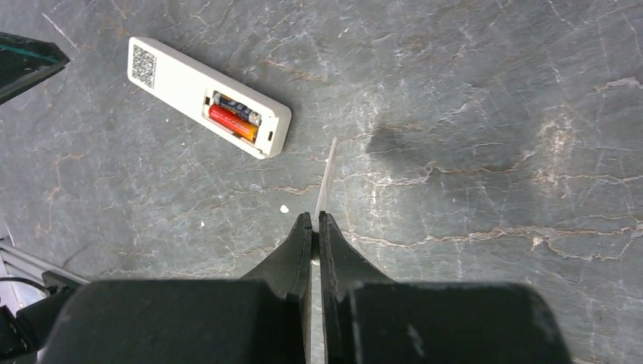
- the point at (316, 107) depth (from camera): 209 mm
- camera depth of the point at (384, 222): 206 mm
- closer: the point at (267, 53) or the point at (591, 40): The point at (591, 40)
